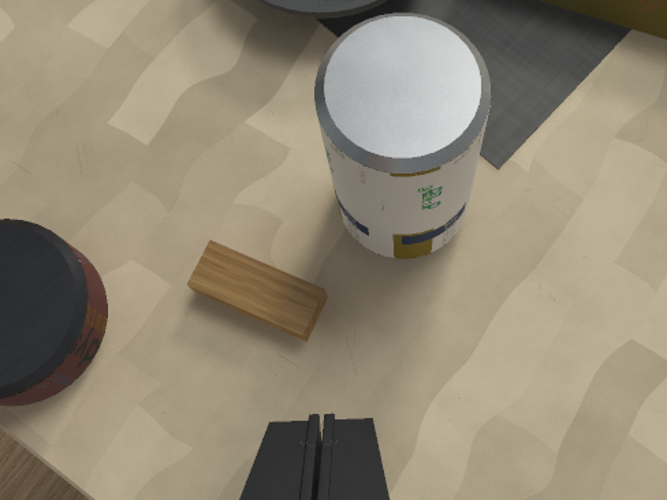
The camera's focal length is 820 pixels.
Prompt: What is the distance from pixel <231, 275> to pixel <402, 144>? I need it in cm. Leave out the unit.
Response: 13

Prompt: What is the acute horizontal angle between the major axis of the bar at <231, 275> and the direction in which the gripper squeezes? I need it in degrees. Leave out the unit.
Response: 26

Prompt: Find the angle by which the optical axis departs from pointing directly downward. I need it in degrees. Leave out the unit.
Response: 17

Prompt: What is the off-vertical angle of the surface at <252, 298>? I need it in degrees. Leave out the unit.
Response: 90

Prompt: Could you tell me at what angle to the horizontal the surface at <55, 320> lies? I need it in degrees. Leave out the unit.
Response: 0

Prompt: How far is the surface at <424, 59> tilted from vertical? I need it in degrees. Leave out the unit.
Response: 90

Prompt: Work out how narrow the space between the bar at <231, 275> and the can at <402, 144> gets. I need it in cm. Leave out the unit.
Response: 3

